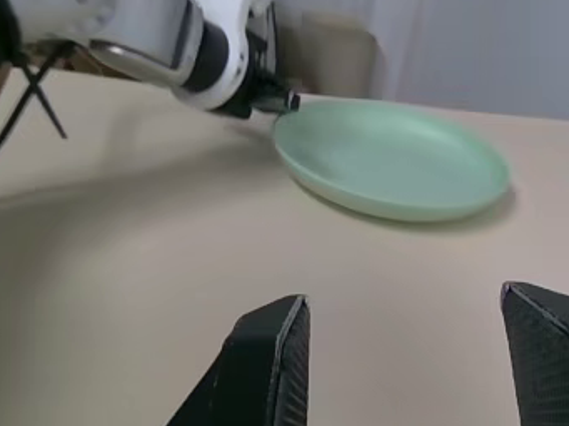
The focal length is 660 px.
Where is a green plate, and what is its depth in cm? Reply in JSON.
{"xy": [458, 171], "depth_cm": 57.8}
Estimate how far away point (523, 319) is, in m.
0.090
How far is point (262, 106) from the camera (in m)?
0.502
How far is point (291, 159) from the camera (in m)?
0.481
